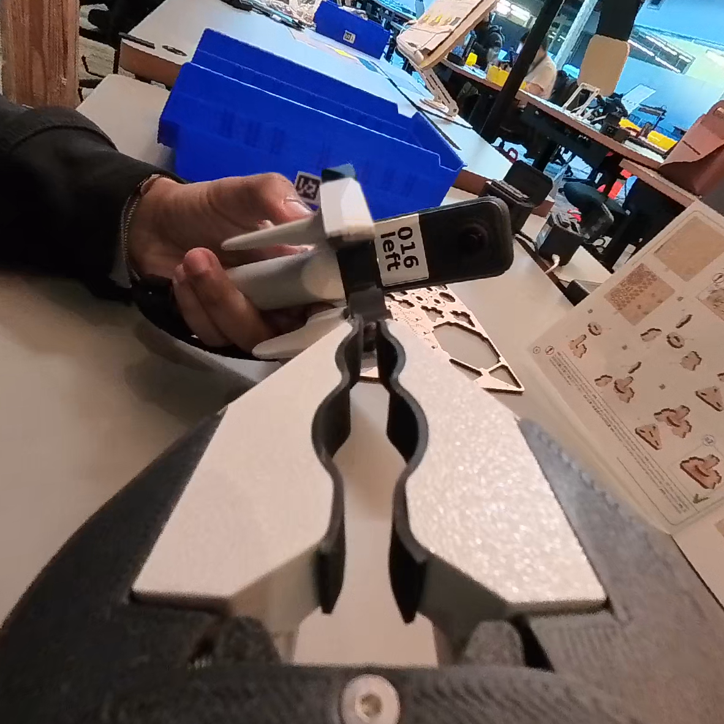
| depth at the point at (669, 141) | 489.7 cm |
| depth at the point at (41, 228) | 28.4 cm |
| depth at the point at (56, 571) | 6.7 cm |
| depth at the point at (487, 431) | 9.1 cm |
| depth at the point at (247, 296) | 24.9 cm |
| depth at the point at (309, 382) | 10.4 cm |
